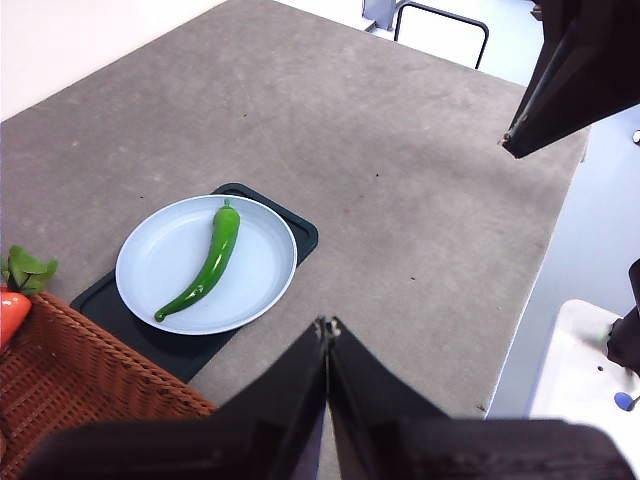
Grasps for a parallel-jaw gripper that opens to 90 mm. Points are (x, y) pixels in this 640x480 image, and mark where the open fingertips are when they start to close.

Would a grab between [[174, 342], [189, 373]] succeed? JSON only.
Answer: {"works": false, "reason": "finger_hits_object"}

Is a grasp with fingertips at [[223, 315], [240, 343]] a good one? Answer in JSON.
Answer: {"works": true}

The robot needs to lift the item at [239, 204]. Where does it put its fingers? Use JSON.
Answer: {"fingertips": [[193, 267], [243, 256]]}

